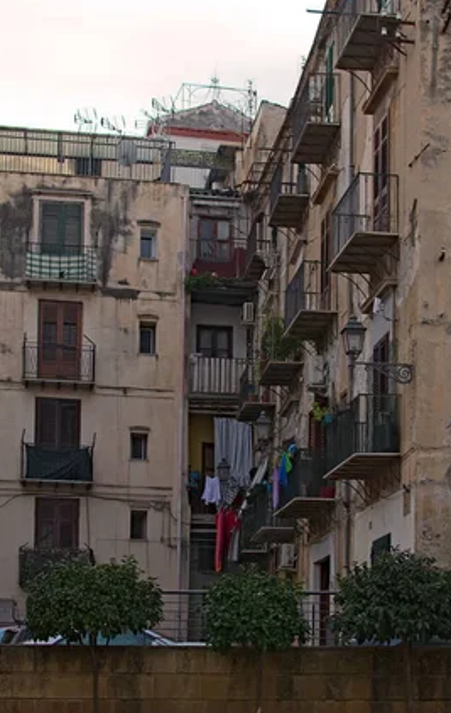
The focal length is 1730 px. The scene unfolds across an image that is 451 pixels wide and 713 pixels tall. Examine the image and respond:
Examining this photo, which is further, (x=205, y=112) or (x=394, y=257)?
(x=205, y=112)

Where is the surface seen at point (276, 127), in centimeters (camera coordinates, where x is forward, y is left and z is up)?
(4612, -135, 611)

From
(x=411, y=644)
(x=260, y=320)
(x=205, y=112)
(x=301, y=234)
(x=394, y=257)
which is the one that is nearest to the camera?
(x=411, y=644)

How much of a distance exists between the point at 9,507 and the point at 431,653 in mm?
24572

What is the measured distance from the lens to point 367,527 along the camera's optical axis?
2926 centimetres

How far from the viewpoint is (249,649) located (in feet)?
74.8

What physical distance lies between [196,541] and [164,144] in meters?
12.5

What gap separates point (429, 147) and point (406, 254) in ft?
5.63

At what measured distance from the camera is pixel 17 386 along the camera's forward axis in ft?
152

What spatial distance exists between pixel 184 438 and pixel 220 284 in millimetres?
4399

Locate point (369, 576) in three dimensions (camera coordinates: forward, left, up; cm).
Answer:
(2197, -182, -280)

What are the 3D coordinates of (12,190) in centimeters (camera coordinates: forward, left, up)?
(4723, 583, 455)

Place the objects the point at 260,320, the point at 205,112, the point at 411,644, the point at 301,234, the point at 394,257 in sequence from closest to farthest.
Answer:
the point at 411,644
the point at 394,257
the point at 301,234
the point at 260,320
the point at 205,112

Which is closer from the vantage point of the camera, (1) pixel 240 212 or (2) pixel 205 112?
(1) pixel 240 212

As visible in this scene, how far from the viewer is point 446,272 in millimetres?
26395

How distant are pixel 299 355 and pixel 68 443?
11514mm

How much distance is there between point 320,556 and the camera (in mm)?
33994

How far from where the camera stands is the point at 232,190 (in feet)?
165

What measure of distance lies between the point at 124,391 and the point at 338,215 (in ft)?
62.2

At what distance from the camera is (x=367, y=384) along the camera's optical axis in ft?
96.6

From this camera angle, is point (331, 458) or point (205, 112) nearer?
point (331, 458)

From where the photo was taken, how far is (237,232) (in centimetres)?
4921

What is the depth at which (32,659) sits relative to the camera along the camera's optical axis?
22823 millimetres
